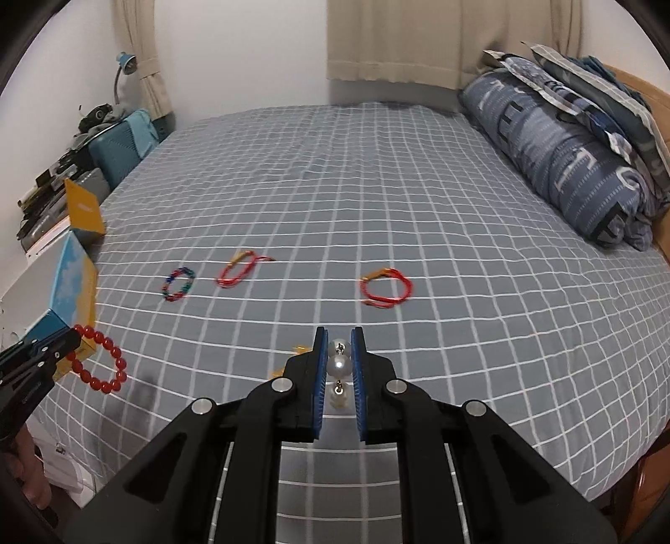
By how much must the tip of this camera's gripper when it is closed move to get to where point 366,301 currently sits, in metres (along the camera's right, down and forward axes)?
(0.029, 0.000, 0.203)

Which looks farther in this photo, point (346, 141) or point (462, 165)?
point (346, 141)

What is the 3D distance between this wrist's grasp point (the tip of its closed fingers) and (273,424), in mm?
73

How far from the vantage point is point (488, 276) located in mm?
358

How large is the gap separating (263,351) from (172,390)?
134 mm

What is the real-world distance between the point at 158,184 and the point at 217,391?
76.0 cm

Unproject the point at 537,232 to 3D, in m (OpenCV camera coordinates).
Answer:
(0.419, -0.087, 0.437)

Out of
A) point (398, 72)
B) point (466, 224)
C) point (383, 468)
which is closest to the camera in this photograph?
point (383, 468)

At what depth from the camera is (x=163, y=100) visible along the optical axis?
81.5 centimetres

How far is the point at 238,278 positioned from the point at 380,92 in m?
1.042

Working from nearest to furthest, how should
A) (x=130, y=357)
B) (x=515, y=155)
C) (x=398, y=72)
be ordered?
(x=130, y=357) → (x=515, y=155) → (x=398, y=72)

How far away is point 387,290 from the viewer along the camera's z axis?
1.130 ft

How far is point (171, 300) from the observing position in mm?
334

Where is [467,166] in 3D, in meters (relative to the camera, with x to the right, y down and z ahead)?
(0.374, -0.318, 0.664)

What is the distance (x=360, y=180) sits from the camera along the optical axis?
590mm

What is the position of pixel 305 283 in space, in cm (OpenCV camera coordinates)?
(-5.2, 1.5, 35.6)

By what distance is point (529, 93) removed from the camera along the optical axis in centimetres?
52.1

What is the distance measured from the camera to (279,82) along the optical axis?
2.970 feet

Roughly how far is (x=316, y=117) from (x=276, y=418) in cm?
108.5

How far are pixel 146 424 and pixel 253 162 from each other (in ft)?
2.342

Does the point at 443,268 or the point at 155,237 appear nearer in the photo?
the point at 443,268

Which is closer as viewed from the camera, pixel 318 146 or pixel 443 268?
pixel 443 268

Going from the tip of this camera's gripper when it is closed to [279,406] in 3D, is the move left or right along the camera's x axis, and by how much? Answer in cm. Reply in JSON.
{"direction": "left", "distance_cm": 1.9}

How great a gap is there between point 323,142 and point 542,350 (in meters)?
0.817

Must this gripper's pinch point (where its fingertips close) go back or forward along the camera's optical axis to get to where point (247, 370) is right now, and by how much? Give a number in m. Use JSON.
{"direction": "forward", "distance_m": 0.139}

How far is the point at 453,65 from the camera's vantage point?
2.259 ft

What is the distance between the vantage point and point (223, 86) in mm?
891
